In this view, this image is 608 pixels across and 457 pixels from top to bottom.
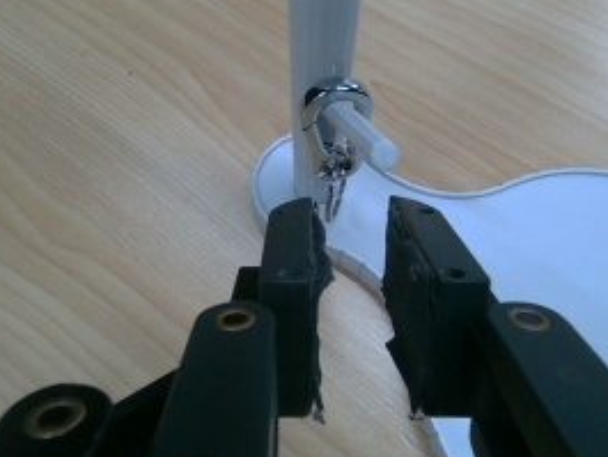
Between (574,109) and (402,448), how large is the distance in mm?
194

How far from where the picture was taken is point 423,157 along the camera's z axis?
0.248 meters

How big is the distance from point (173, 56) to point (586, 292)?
0.236 m

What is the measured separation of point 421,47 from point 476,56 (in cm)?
3.1

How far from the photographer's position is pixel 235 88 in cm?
26.5

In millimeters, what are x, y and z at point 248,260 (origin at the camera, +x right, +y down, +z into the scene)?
(-25, 14, 226)

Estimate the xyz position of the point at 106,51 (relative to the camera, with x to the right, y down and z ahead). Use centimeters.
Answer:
(-11.0, -9.9, 27.6)

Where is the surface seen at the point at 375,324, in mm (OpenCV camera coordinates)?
(30, 41, 214)

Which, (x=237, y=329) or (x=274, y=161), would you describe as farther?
(x=274, y=161)

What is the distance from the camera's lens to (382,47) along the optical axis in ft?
0.909

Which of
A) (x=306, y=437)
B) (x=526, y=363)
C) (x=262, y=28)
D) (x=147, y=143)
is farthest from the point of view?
(x=262, y=28)

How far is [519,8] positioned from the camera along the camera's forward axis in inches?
11.41

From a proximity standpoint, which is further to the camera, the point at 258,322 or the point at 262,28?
the point at 262,28

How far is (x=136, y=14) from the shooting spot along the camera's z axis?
0.942 ft

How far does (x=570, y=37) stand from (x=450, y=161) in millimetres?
116

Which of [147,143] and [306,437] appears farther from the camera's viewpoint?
[147,143]

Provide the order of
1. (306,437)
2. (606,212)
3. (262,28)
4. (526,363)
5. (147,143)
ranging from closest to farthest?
(526,363)
(306,437)
(606,212)
(147,143)
(262,28)

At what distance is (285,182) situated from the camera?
0.241 meters

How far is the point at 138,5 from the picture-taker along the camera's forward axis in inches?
11.41

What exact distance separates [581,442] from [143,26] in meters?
0.296

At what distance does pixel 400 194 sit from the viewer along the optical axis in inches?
9.21

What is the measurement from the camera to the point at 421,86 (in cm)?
26.6

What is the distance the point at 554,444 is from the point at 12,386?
0.703 ft
